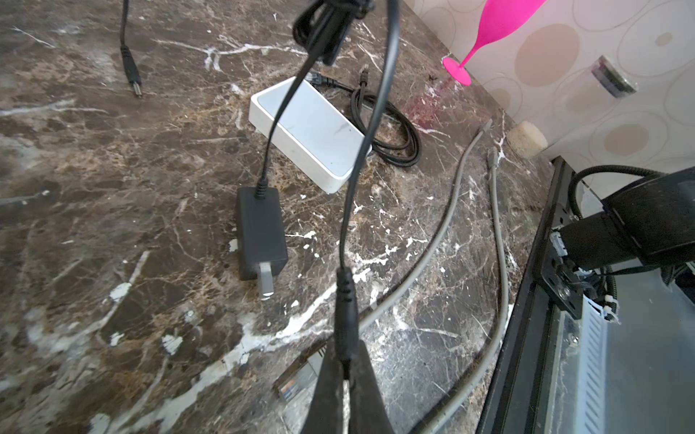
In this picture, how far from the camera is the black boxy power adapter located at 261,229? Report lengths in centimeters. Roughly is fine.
15 cm.
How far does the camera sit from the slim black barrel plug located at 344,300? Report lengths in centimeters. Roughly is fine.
8 cm.
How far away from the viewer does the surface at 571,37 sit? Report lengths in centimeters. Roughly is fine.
47 cm.
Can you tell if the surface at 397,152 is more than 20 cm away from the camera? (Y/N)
Y.
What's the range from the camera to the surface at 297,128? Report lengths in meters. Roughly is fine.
0.21 m.
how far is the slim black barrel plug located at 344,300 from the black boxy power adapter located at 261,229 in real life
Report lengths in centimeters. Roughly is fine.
9 cm.
